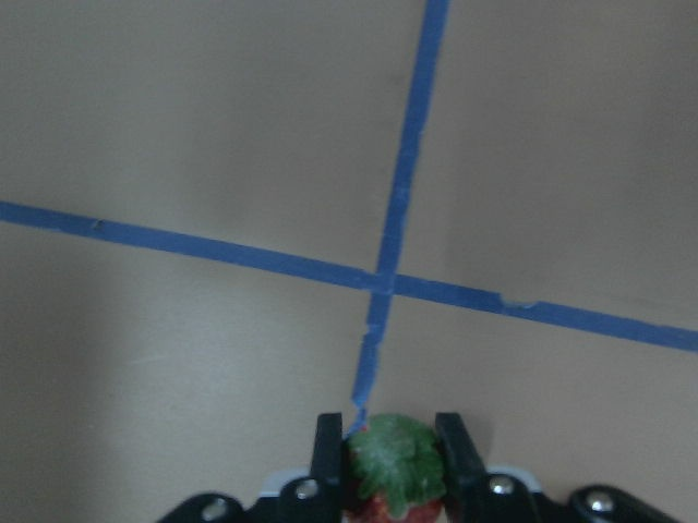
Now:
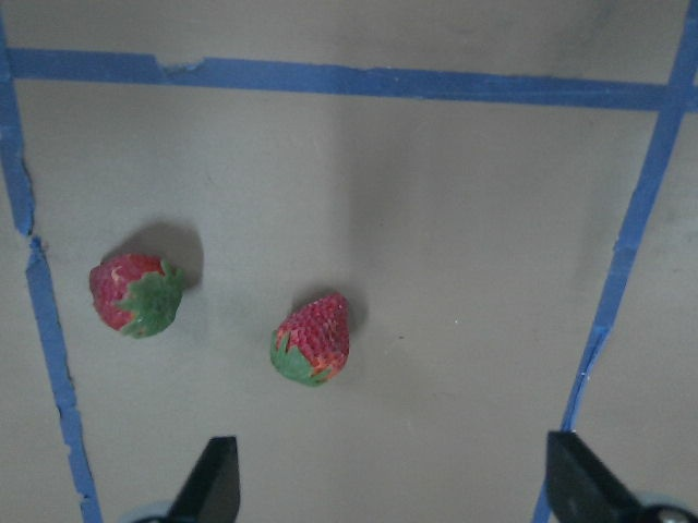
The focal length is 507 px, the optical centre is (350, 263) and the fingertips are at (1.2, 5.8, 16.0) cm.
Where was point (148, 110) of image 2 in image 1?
[484, 330]
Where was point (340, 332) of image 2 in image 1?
out of view
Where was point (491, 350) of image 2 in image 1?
out of view
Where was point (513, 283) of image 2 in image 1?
out of view
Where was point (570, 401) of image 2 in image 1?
out of view
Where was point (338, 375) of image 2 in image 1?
out of view
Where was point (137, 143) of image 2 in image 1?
[468, 351]
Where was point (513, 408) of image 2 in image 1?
out of view
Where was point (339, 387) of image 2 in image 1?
out of view
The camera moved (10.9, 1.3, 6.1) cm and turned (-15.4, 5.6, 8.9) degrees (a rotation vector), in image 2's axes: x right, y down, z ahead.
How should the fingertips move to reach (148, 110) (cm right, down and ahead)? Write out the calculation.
Match in image 1: (484, 330)
Lens distortion: small
Without the rotation = (484, 330) rotated by (15.4, -5.6, -8.9) degrees = (431, 176)
Parallax in x = 431 - 148 = 283 px
Pixels from centre = 431 - 350 = 81 px
Depth = (focal length * move right - pixels from centre * move ahead) / parallax = (507 * 10.9 - 81 * 6.1) / 283 = (5526.3 - 494.1) / 283 = 5032.2 / 283 = 17.8 cm
Right of the camera = (x - centre x) * depth / focal length = (148 - 350) * 17.8 / 507 = -7.1 cm
Down from the camera = (y - centre y) * depth / focal length = (110 - 263) * 17.8 / 507 = -5.4 cm
Offset = (right, down, depth) - fingertips = (-7.1, -5.4, 17.8) - (1.2, 5.8, 16.0) = (-8.3, -11.2, 1.8) cm
Between the fingers? no
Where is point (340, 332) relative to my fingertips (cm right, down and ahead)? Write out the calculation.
Match in image 1: out of view, so can't triangulate
Estimated depth ~ 20.1 cm
Right of the camera = (x - centre x) * depth / focal length = (340 - 350) * 20.1 / 507 = -0.4 cm
Down from the camera = (y - centre y) * depth / focal length = (332 - 263) * 20.1 / 507 = 2.7 cm
Offset = (right, down, depth) - fingertips = (-0.4, 2.7, 20.1) - (1.2, 5.8, 16.0) = (-1.6, -3.1, 4.1) cm
Between the fingers? no
